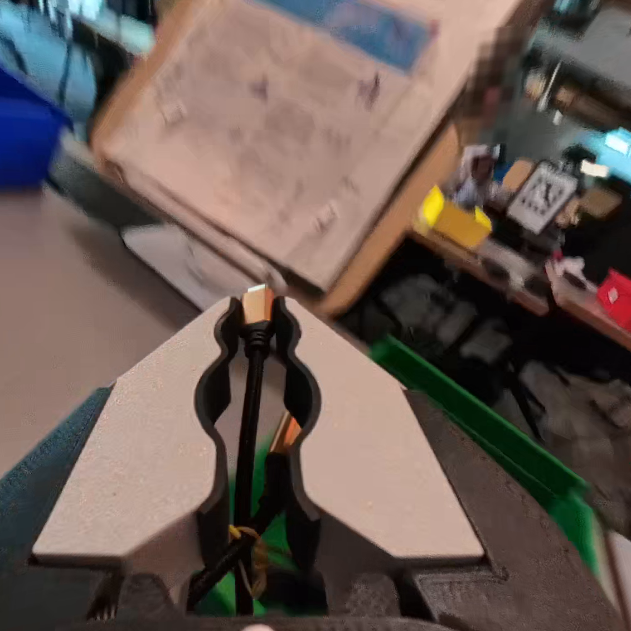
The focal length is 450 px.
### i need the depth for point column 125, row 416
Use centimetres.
In camera coordinates, point column 125, row 416 has a depth of 8.1 centimetres.

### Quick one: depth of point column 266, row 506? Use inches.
The distance from the camera to point column 266, row 506 is 4.6 inches.

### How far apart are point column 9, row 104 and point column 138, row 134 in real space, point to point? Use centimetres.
The vector from point column 9, row 104 to point column 138, row 134 has a length of 24.3 centimetres.

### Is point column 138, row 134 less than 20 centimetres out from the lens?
nope

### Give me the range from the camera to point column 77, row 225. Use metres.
The depth of point column 77, row 225 is 0.524 metres.

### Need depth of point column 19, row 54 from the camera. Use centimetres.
The camera sees point column 19, row 54 at a depth of 342.4 centimetres.

